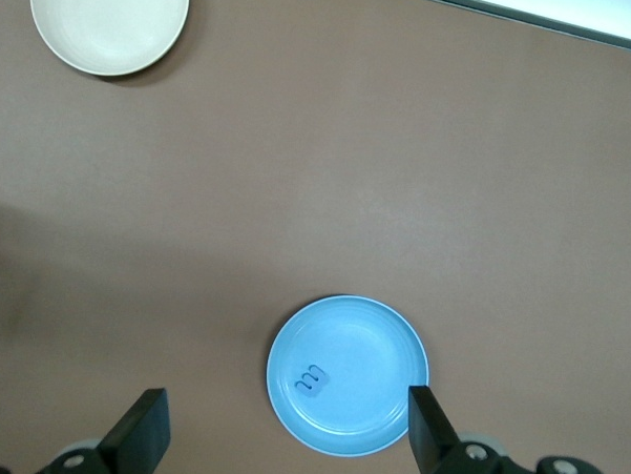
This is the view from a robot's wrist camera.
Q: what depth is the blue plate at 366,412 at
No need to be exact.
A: 503 millimeters
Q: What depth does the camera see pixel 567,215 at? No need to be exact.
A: 510 millimeters
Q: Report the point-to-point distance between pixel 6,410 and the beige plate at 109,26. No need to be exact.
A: 513 millimeters
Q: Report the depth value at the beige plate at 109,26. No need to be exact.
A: 522 millimeters
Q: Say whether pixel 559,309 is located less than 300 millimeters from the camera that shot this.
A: no
